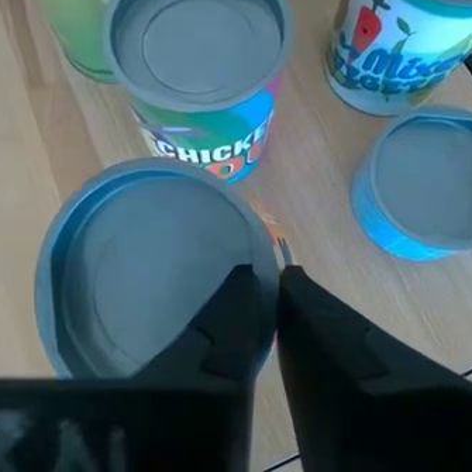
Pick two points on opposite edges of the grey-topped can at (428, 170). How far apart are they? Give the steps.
True size ≈ 6.2 cm
Opposite edges: (403, 116), (465, 250)
Size in pixels = √((465 − 403)² + (250 − 116)²) = 148 px
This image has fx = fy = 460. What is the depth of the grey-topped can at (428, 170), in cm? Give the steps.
Depth = focal length × true size / size in pixels = 460 × 6.2 / 148 = 19.3 cm
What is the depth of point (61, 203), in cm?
27.3
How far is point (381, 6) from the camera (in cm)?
17.2
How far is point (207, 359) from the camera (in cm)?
6.4
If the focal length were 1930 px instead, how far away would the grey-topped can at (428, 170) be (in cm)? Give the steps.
Depth = focal length × true size / size in pixels = 1930 × 6.2 / 148 = 80.9 cm
